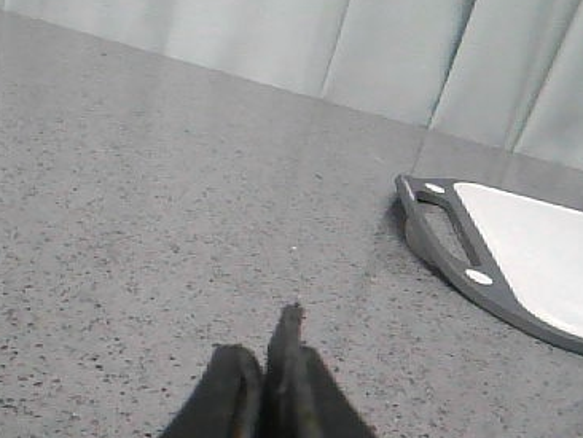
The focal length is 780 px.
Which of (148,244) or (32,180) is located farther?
(32,180)

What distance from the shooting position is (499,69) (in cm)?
77.1

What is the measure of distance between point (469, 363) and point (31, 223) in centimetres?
20.9

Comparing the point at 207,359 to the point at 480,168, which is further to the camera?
the point at 480,168

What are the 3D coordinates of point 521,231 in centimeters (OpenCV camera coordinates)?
(15.5, 0.9, 53.1)

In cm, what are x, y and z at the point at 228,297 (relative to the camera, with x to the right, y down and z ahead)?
(-2.8, 3.5, 34.5)

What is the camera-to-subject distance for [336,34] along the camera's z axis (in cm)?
75.5

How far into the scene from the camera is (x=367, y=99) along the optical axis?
2.566ft

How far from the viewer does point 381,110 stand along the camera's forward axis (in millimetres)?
788

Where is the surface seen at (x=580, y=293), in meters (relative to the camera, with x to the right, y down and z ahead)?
(0.165, 0.043, 0.453)

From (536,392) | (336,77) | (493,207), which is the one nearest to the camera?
(536,392)

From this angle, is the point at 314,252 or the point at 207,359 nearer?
the point at 207,359

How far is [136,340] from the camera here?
0.963 ft

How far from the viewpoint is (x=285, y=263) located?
0.40 metres

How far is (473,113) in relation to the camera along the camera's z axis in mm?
790

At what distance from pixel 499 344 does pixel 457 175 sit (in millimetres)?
290

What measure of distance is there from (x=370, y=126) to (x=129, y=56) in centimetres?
23.2

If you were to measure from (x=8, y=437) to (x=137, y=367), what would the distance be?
59mm

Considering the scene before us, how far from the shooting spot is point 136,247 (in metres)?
0.37

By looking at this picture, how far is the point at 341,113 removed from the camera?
74.8 cm

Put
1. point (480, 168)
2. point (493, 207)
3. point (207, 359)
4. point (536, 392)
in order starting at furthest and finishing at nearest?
point (480, 168) > point (493, 207) > point (536, 392) > point (207, 359)

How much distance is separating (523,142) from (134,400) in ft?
2.07

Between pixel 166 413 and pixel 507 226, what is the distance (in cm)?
33.8
